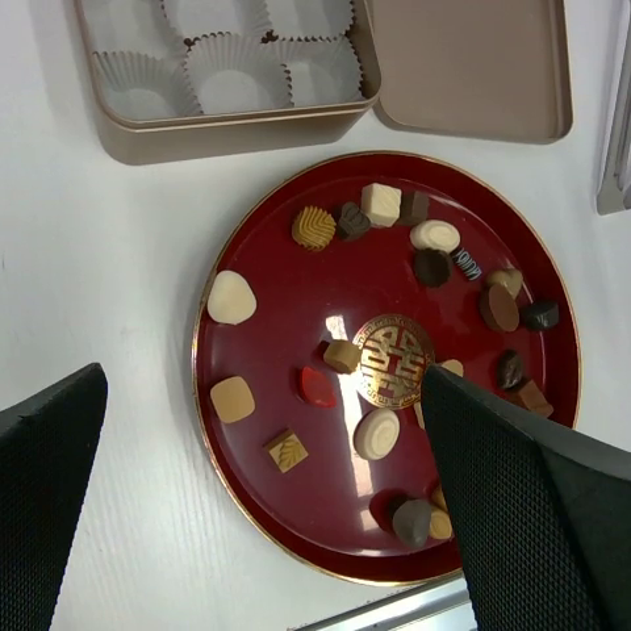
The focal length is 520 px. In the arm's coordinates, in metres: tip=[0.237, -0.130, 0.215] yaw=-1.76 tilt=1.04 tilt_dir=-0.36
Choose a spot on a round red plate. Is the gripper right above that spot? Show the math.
Round red plate: pixel (321, 509)
Going straight down, the gripper lands at: (184, 386)
Offset right in the picture ≈ 0.096 m
Offset up in the picture ≈ -0.085 m
Picture right, in the arm's axes = (cos(yaw), sin(yaw)) = (cos(-1.76), sin(-1.76)) = (-0.188, -0.982)
Picture up, in the arm's axes = (-sin(yaw), cos(yaw)) = (0.982, -0.188)
Move = offset right · picture right + offset up · picture up = 0.096 · (-0.188, -0.982) + (-0.085) · (0.982, -0.188) = (-0.102, -0.078) m
Goal = tip + move = (0.237, -0.130) + (-0.102, -0.078) = (0.135, -0.208) m
Distance to move = √((-0.102)² + (-0.078)²) = 0.128 m
Lined up (within 0.02 m)? 0.128 ≥ 0.02, so no
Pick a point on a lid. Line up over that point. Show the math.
Lid: pixel (471, 69)
Going straight down, the gripper lands at: (184, 386)
Offset right in the picture ≈ 0.229 m
Offset up in the picture ≈ 0.260 m
Picture right, in the arm's axes = (cos(yaw), sin(yaw)) = (cos(-1.76), sin(-1.76)) = (-0.188, -0.982)
Picture up, in the arm's axes = (-sin(yaw), cos(yaw)) = (0.982, -0.188)
Move = offset right · picture right + offset up · picture up = 0.229 · (-0.188, -0.982) + 0.260 · (0.982, -0.188) = (0.212, -0.274) m
Goal = tip + move = (0.237, -0.130) + (0.212, -0.274) = (0.449, -0.404) m
Distance to move = √(0.212² + (-0.274)²) = 0.346 m
Lined up already (within 0.02 m)? 0.346 ≥ 0.02, so no
